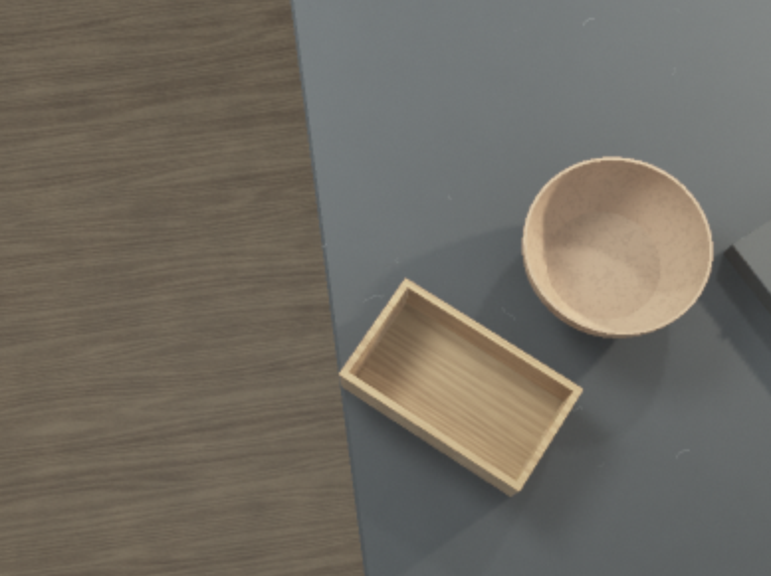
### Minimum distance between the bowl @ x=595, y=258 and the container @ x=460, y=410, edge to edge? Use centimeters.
2.6

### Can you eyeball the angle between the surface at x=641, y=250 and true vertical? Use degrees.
90

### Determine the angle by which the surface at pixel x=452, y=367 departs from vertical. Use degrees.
90

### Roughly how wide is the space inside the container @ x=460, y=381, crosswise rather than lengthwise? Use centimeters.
5.4

